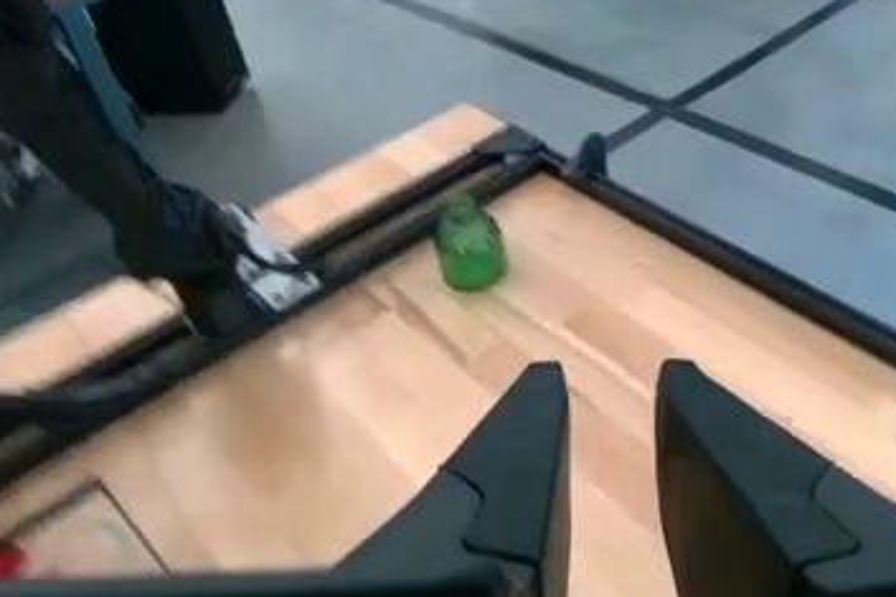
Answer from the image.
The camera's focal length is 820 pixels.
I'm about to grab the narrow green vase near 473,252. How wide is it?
Approximately 61 millimetres

